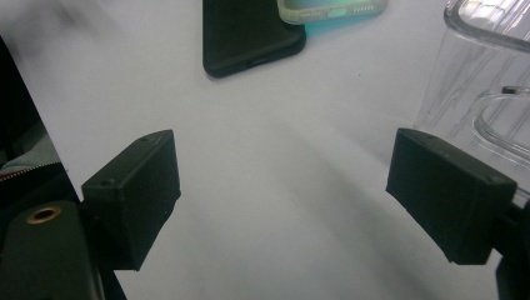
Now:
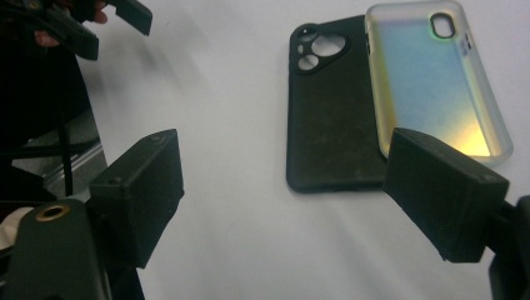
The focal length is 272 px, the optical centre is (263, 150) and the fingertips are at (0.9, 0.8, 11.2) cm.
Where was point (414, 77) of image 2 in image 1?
out of view
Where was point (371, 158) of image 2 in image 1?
[274, 26]
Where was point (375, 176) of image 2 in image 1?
[278, 40]
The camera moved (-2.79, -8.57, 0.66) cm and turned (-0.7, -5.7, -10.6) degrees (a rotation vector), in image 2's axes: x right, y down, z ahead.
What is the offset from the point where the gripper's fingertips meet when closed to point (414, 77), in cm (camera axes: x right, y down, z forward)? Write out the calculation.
Match in image 1: out of view, so can't triangulate
Estimated depth ≈ 20.3 cm
Right of the camera = (x − centre x) × depth ÷ focal length = (414 − 263) × 20.3 ÷ 272 = 11.3 cm
Down from the camera = (y − centre y) × depth ÷ focal length = (77 − 150) × 20.3 ÷ 272 = -5.4 cm
Offset = (right, down, depth) − fingertips = (11.3, -5.4, 20.3) − (0.9, 0.8, 11.2) = (10.4, -6.2, 9.1) cm
Between the fingers? no
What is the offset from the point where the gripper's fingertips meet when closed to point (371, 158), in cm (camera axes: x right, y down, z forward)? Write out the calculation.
Match in image 1: (274, 26)
Lens distortion: small
With the camera's turn undone = (274, 26) rotated by (0.7, 5.7, 10.6) degrees = (325, 27)
Disparity in y = 27 − 158 = -131 px
Pixels from centre = 27 − 150 = -123 px
Depth = (focal length × move down − pixels from centre × move ahead) ÷ disparity = (272 × (-8.57) − (-123) × 0.66) ÷ (-131) = (-2331.04 − (-81.18)) ÷ (-131) = -2249.86 ÷ (-131) = 17.2 cm
Right of the camera = (x − centre x) × depth ÷ focal length = (371 − 263) × 17.2 ÷ 272 = 6.8 cm
Down from the camera = (y − centre y) × depth ÷ focal length = (158 − 150) × 17.2 ÷ 272 = 0.5 cm
Offset = (right, down, depth) − fingertips = (6.8, 0.5, 17.2) − (0.9, 0.8, 11.2) = (5.9, -0.3, 6.0) cm
Between the fingers? no
